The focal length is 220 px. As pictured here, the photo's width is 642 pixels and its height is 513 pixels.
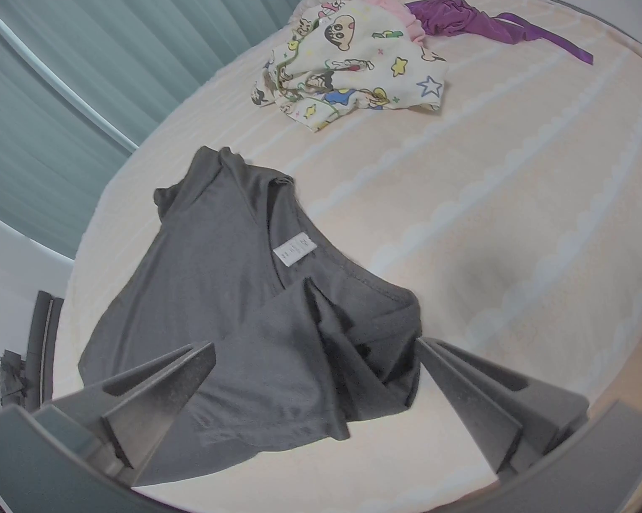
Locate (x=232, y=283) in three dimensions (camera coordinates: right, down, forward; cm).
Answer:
(-8.7, 2.7, 20.3)

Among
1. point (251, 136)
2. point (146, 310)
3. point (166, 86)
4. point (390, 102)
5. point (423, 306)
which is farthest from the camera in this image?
point (166, 86)

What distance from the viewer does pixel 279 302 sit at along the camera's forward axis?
0.169 metres

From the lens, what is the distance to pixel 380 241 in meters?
0.164

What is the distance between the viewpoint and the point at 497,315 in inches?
4.45

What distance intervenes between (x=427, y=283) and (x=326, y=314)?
0.071 metres

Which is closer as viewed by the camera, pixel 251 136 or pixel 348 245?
pixel 348 245

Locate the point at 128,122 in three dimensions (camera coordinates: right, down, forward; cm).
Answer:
(-127.9, -86.3, 95.3)

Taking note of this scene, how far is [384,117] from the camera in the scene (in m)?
0.209

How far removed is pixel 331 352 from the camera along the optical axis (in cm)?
13.8

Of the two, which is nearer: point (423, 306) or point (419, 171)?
point (423, 306)

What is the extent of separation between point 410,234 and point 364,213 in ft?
0.140

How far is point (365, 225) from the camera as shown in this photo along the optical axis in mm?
174

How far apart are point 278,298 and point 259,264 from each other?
0.044 metres

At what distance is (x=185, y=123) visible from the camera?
56.8cm

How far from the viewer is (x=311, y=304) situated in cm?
15.9

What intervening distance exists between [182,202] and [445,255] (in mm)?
355

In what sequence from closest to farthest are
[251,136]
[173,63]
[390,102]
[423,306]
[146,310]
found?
[423,306]
[390,102]
[146,310]
[251,136]
[173,63]

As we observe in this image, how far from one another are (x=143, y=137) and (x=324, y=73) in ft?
5.254

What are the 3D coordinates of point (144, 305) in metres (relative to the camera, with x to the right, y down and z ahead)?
(-0.254, 0.076, 0.255)

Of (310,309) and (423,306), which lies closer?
(423,306)

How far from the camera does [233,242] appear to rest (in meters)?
0.224

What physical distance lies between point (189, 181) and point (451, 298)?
1.254 feet
